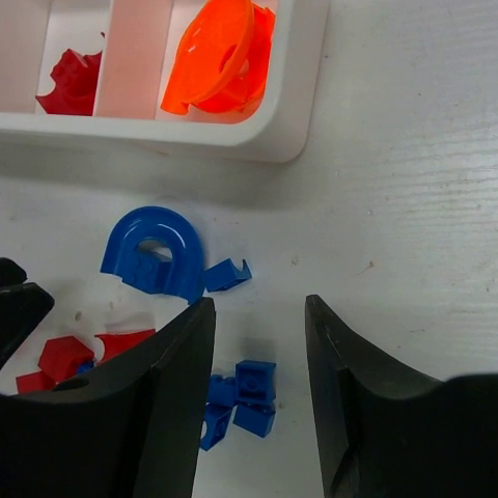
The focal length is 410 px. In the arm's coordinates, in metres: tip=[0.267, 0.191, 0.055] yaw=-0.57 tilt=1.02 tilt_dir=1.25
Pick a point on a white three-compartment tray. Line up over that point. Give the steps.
White three-compartment tray: at (0, 46)
Where the gripper would land: (291, 302)
Error right in the picture ~ -0.143 m
Error up in the picture ~ 0.134 m
Picture right, in the arm's axes = (cos(yaw), sin(yaw)) = (cos(-0.57), sin(-0.57)) = (0.842, -0.540)
Picture up, in the arm's axes = (-sin(yaw), cos(yaw)) = (0.540, 0.842)
Move = error right * picture right + error up * picture up = -0.143 * (0.842, -0.540) + 0.134 * (0.540, 0.842) = (-0.048, 0.190) m
Goal = tip + move = (0.267, 0.191) + (-0.048, 0.190) = (0.219, 0.381) m
Distance to move = sqrt((-0.048)**2 + 0.190**2) = 0.196 m
Lined up already (within 0.02 m)? 0.196 >= 0.02, so no
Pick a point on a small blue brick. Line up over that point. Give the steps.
Small blue brick: at (254, 419)
Where the gripper would land: (291, 302)
Error right in the picture ~ -0.015 m
Error up in the picture ~ -0.050 m
Picture right, in the arm's axes = (cos(yaw), sin(yaw)) = (cos(-0.57), sin(-0.57)) = (0.842, -0.540)
Picture up, in the arm's axes = (-sin(yaw), cos(yaw)) = (0.540, 0.842)
Move = error right * picture right + error up * picture up = -0.015 * (0.842, -0.540) + (-0.050) * (0.540, 0.842) = (-0.040, -0.034) m
Goal = tip + move = (0.267, 0.191) + (-0.040, -0.034) = (0.227, 0.157) m
Distance to move = sqrt((-0.040)**2 + (-0.034)**2) = 0.052 m
Lined up already (within 0.02 m)? 0.052 >= 0.02, so no
